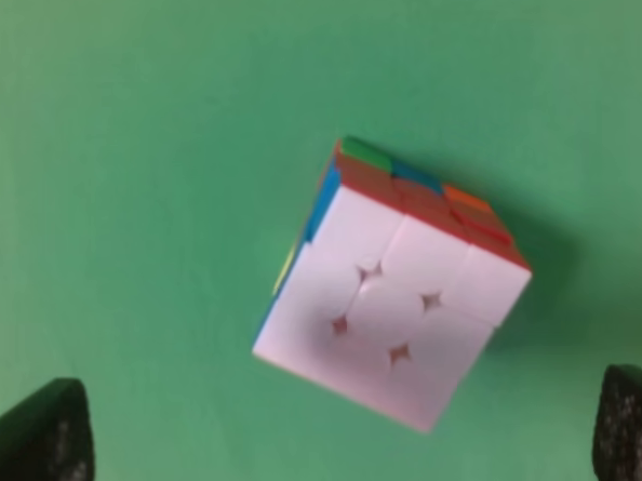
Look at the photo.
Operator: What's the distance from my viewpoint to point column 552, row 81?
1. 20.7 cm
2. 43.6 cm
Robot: 1.
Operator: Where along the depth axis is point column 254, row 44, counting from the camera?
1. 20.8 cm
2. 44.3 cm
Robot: 1.
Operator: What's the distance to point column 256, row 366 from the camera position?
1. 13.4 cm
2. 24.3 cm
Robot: 2.
